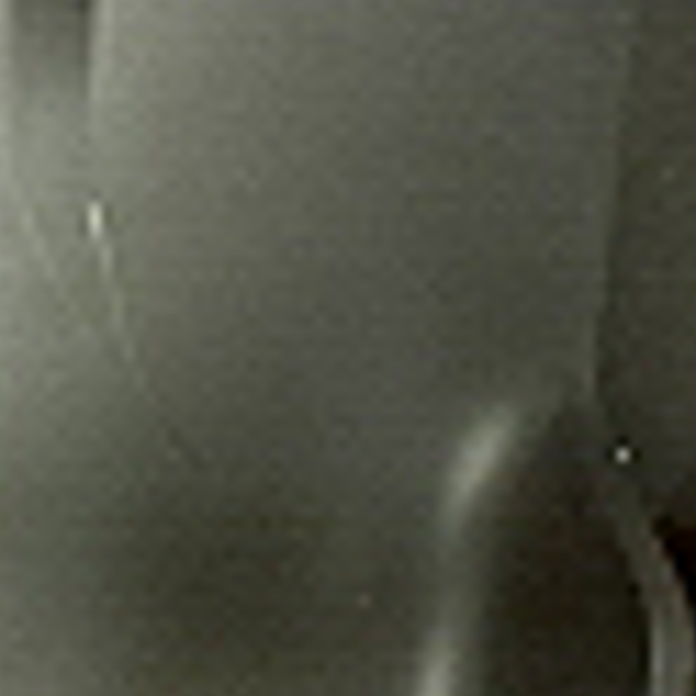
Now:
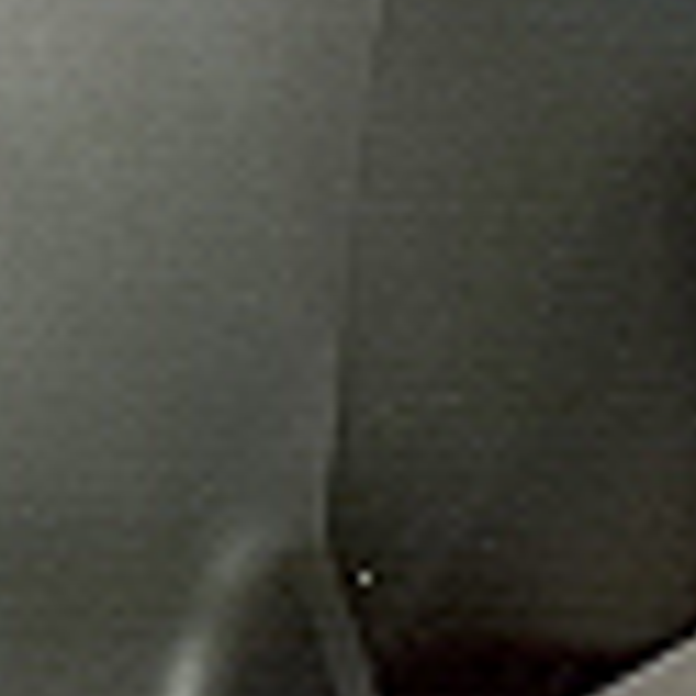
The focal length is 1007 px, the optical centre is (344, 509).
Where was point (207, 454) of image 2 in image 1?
[475, 312]
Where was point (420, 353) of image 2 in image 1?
[683, 214]
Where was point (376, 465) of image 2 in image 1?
[636, 338]
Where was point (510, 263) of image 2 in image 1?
out of view
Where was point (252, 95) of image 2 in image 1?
out of view
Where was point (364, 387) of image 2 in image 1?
[624, 251]
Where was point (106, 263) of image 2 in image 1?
[372, 104]
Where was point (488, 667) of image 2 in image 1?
out of view
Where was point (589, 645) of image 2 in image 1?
out of view
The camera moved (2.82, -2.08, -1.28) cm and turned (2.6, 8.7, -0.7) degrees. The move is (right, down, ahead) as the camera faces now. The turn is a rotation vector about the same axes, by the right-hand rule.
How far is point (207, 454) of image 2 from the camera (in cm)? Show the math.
Same point in image 1: (475, 312)
Lens distortion: small
Corrected for the turn = (475, 312) rotated by (-2.6, -8.7, 0.7) degrees = (323, 361)
Shift in x = 323 - 207 = 116 px
Pixels from centre = 323 - 344 = -21 px
Depth = (focal length * move right - pixels from centre * move ahead) / shift = (1007 * 2.82 - (-21) * (-1.28)) / 116 = (2839.74 - 26.88) / 116 = 2812.86 / 116 = 24.2 cm
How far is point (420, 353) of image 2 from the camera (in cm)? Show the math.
Same point in image 1: (683, 214)
Lens distortion: small
Corrected for the turn = (683, 214) rotated by (-2.6, -8.7, 0.7) degrees = (520, 276)
Shift in x = 520 - 420 = 100 px
Pixels from centre = 520 - 344 = 176 px
Depth = (focal length * move right - pixels from centre * move ahead) / shift = (1007 * 2.82 - 176 * (-1.28)) / 100 = (2839.74 - (-225.28)) / 100 = 3065.02 / 100 = 30.7 cm
